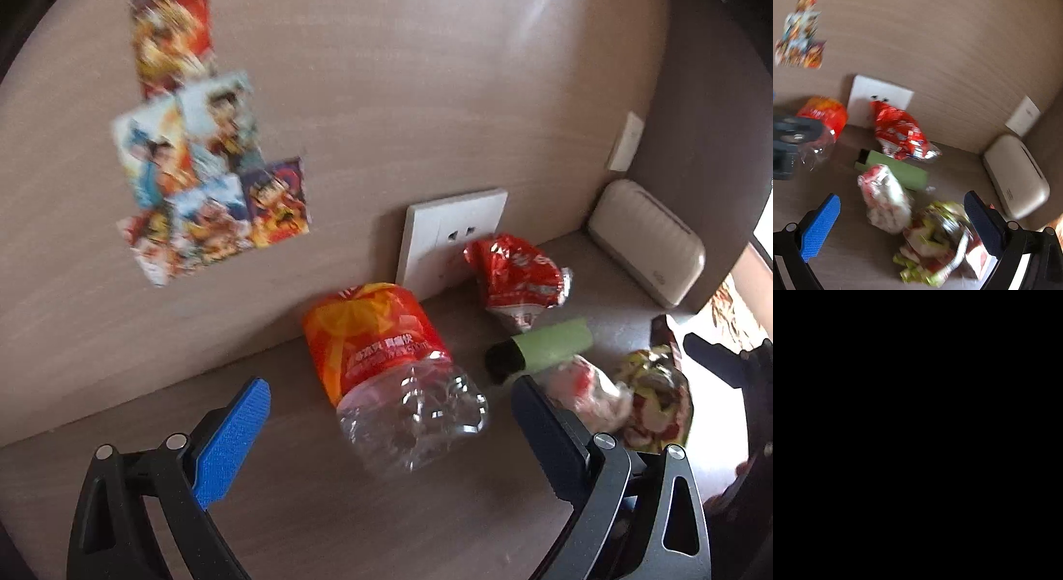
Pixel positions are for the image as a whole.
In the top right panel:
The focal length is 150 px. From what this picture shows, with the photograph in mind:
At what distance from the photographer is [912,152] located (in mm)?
196

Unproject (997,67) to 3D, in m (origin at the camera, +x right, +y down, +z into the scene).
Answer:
(0.130, -0.125, 0.201)

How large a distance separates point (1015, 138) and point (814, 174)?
375mm

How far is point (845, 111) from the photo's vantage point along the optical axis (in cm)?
20.1

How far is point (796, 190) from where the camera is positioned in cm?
11.6

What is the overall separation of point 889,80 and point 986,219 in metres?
0.20

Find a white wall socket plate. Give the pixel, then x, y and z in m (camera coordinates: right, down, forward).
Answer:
(862,93), at (-0.074, -0.072, 0.193)

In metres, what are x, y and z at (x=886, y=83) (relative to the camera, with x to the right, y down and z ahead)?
(-0.042, -0.084, 0.193)

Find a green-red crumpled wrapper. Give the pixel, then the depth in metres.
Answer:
[937, 240], 0.104 metres

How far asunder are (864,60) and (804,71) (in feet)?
0.29

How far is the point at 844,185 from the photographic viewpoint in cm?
15.0

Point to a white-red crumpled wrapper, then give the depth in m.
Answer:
(884, 195), 0.124 m

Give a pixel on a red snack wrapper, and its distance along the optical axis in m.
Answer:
(900, 135), 0.186 m

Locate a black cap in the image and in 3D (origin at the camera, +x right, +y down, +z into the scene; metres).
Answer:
[863,156], at (-0.064, 0.013, 0.173)

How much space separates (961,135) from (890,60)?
189 millimetres

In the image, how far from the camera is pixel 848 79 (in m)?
0.18

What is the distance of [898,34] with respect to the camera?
154 millimetres

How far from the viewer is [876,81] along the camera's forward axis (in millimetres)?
188

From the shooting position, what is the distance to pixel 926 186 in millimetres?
208

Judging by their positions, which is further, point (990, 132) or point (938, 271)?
point (990, 132)

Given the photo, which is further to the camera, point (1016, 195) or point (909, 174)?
point (1016, 195)
